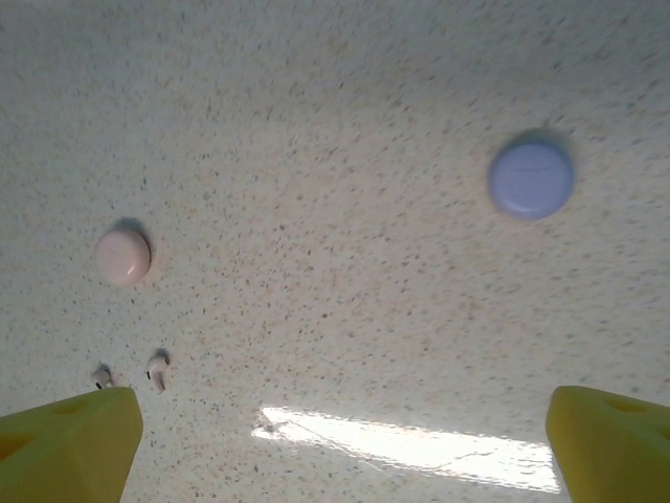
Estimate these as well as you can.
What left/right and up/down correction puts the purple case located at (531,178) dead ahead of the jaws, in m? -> Right: 0.116 m and up: 0.005 m
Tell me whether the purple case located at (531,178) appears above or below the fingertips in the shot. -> Above
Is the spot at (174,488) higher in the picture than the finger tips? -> No
